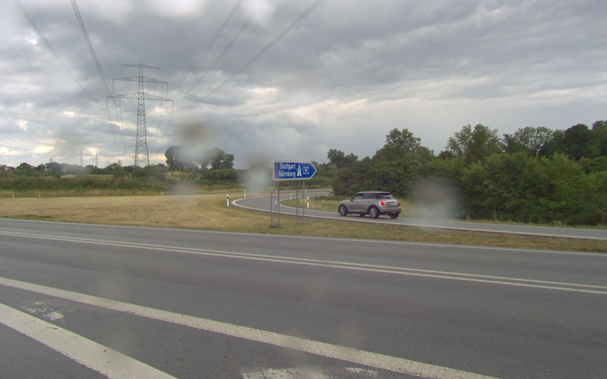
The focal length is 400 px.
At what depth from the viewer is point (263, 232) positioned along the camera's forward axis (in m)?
14.0

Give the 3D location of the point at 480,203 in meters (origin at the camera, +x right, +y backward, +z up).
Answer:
(15.70, -36.38, -1.18)

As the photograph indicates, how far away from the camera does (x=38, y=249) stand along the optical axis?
9754mm

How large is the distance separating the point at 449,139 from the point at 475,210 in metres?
39.7

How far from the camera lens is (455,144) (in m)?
74.2

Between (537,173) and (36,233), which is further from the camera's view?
(537,173)

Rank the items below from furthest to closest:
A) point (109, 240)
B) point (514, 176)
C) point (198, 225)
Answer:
1. point (514, 176)
2. point (198, 225)
3. point (109, 240)

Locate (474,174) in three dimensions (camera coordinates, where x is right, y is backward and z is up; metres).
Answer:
(15.69, -37.52, 1.37)

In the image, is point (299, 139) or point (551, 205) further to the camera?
point (551, 205)

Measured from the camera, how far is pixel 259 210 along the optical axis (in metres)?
28.8

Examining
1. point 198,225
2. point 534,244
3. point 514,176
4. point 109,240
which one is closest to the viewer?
point 534,244

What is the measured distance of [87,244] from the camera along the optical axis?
1071 centimetres

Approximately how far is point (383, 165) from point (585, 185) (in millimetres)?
37997

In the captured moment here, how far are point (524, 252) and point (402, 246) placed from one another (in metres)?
2.66

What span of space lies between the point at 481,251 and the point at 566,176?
28.3 meters

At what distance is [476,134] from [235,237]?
69913 mm

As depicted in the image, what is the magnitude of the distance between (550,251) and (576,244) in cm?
153

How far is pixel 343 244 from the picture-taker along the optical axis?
1074 centimetres

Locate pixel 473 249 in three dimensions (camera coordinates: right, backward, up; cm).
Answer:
(405, -979, -138)

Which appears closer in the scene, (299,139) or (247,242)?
(247,242)

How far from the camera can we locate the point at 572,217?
103 ft

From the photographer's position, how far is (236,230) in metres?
15.7

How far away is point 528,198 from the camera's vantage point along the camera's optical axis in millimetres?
34350
